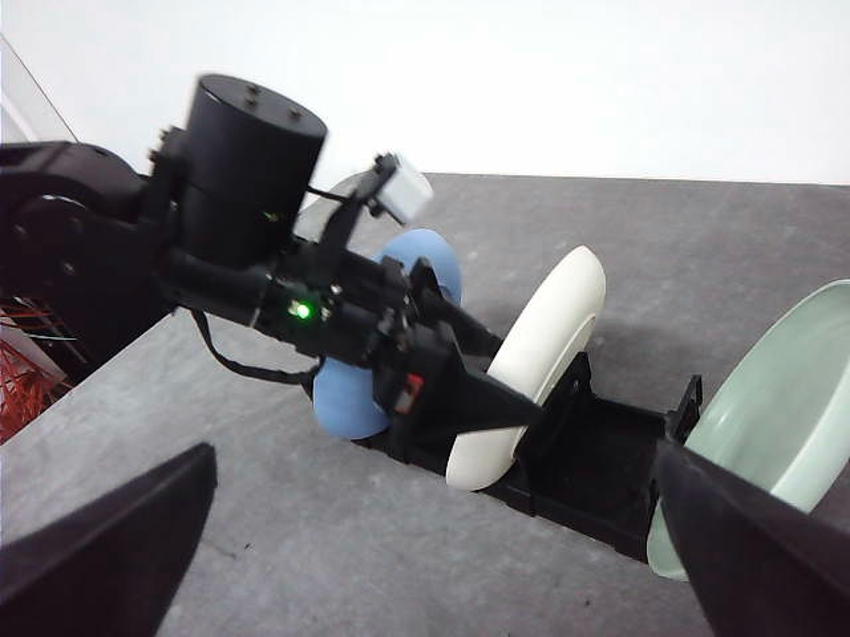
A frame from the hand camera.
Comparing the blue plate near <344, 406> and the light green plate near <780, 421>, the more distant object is the blue plate.
